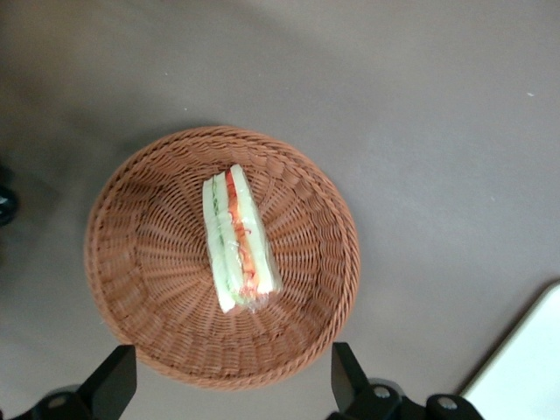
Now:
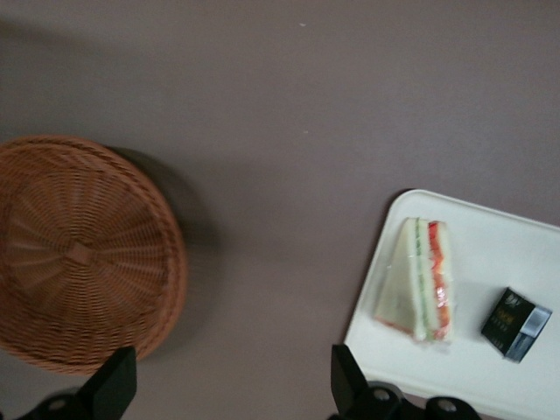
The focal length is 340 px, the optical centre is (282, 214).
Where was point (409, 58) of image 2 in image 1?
out of view
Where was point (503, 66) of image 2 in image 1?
out of view
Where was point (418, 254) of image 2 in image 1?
out of view
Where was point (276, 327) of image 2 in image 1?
[392, 375]
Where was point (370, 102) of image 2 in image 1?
out of view
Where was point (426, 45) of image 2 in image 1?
out of view
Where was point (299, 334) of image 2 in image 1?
[411, 387]
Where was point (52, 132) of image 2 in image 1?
[233, 122]
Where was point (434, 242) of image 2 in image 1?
out of view
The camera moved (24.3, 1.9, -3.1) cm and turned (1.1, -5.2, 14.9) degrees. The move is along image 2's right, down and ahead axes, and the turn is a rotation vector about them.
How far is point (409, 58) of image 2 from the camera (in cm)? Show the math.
Match in image 1: out of view, so can't triangulate
Depth by eye ≈ 38.8 cm
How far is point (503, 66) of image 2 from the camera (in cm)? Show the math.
Match in image 1: out of view, so can't triangulate
Depth by eye ≈ 38.5 cm
